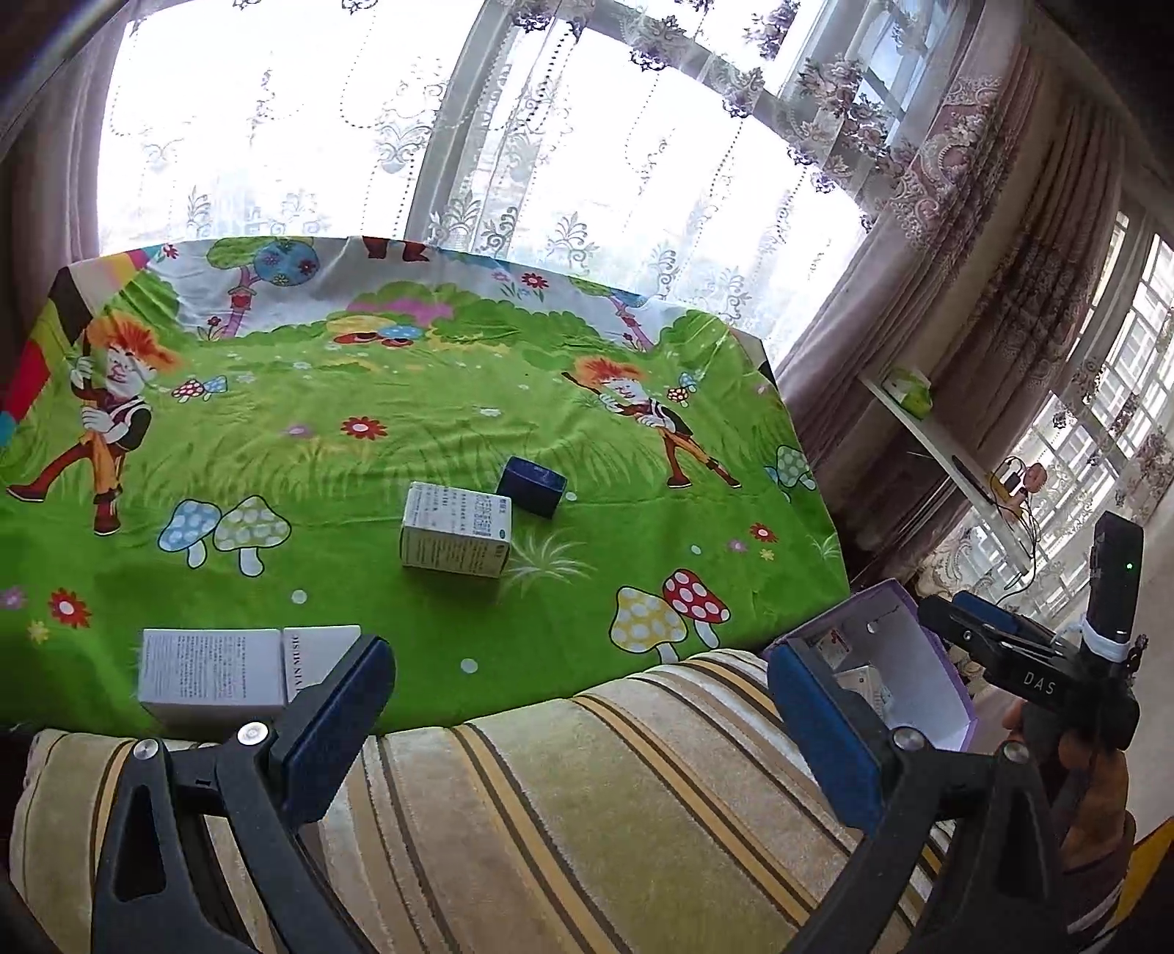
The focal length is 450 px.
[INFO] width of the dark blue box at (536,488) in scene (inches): 1.9
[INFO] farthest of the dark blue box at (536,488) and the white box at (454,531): dark blue box
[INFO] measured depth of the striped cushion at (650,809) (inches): 5.8
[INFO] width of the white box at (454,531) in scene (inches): 2.7
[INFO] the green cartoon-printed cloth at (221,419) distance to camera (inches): 11.8
